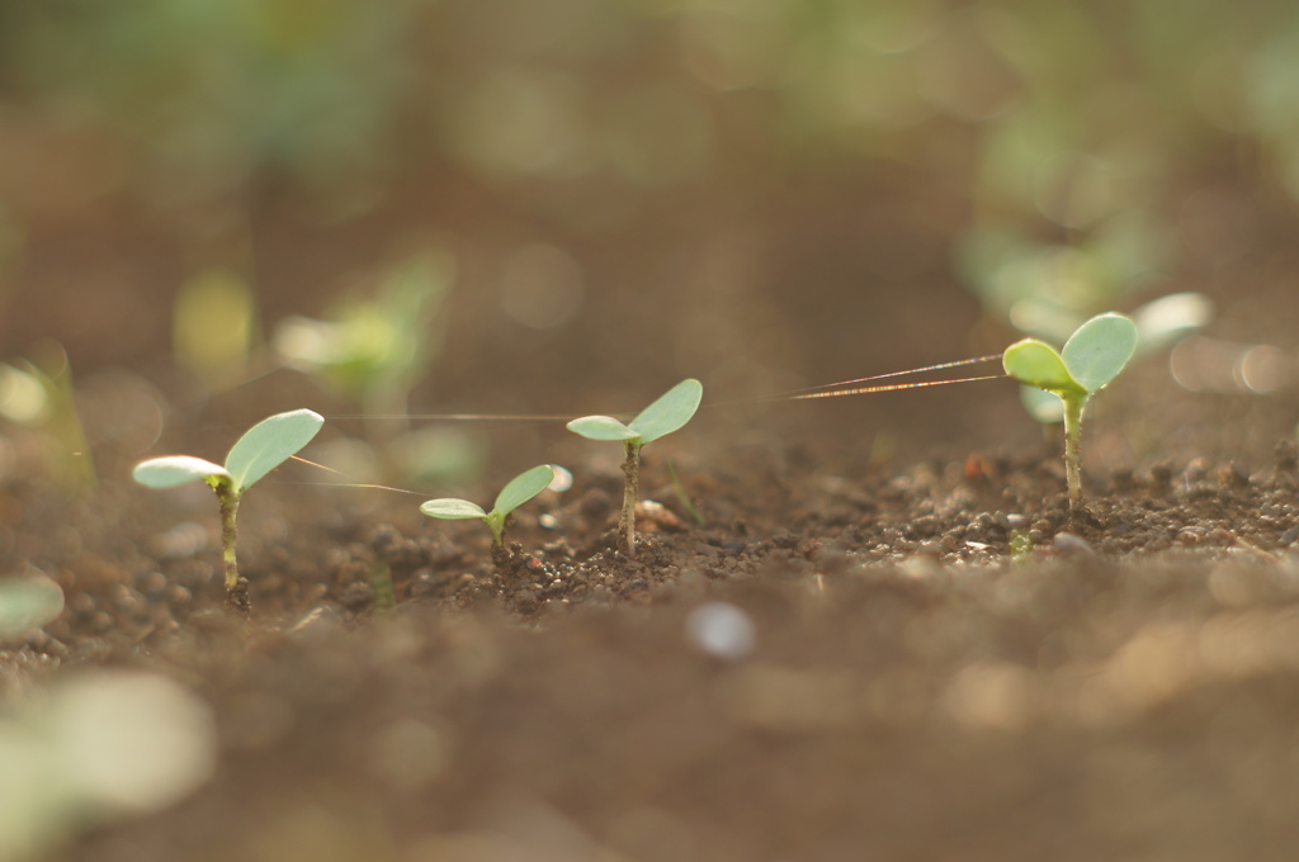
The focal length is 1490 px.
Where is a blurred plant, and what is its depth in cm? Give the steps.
Position in the image: (385, 360)
Edge pixels: (382, 274), (409, 477)
Apparent size = sqrt((409 - 382)^2 + (477 - 274)^2) = 205 px
Actual size: about 4.0 cm
Depth = focal length * actual size / apparent size = 1490 * 4.0 / 205 = 29.1 cm
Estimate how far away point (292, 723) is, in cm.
17.7
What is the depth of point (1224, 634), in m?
0.17
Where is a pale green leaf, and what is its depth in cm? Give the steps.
Position in the image: (270, 445)
Edge pixels: (230, 474), (317, 413)
Apparent size = sqrt((317 - 230)^2 + (474 - 413)^2) = 106 px
Actual size: about 1.5 cm
Depth = focal length * actual size / apparent size = 1490 * 1.5 / 106 = 21.1 cm
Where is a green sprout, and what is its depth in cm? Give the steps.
Position in the image: (235, 478)
Edge pixels: (227, 602), (292, 411)
Apparent size = sqrt((292 - 227)^2 + (602 - 411)^2) = 202 px
Actual size: about 2.8 cm
Depth = focal length * actual size / apparent size = 1490 * 2.8 / 202 = 20.7 cm
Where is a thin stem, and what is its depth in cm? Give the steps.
Position in the image: (228, 552)
Edge pixels: (223, 483), (240, 615)
Apparent size = sqrt((240 - 223)^2 + (615 - 483)^2) = 133 px
Actual size: about 2.0 cm
Depth = focal length * actual size / apparent size = 1490 * 2.0 / 133 = 22.4 cm
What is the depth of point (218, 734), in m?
0.18
